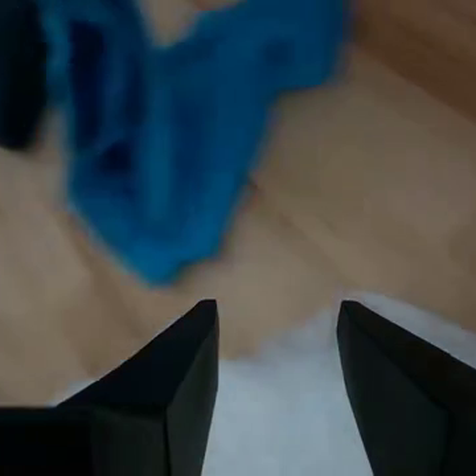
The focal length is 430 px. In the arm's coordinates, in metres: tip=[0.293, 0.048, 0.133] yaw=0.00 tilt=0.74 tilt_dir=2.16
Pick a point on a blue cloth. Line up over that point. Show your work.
Blue cloth: pixel (220, 86)
Spot straight below the gripper: (378, 329)
Error right in the image ≈ -0.092 m
Error up in the image ≈ 0.167 m
Image right, in the arm's axes = (cos(yaw), sin(yaw)) = (cos(0.00), sin(0.00)) = (1.000, 0.000)
Image up, in the arm's axes = (-sin(yaw), cos(yaw)) = (0.000, 1.000)
Move = error right × image right + error up × image up = -0.092 × (1.000, 0.000) + 0.167 × (0.000, 1.000) = (-0.092, 0.167) m
New position = tip + move = (0.293, 0.048) + (-0.092, 0.167) = (0.201, 0.215) m
Length of the move = √((-0.092)² + 0.167²) = 0.191 m
Lined up to begin with (within 0.02 m)? 0.191 ≥ 0.02, so no
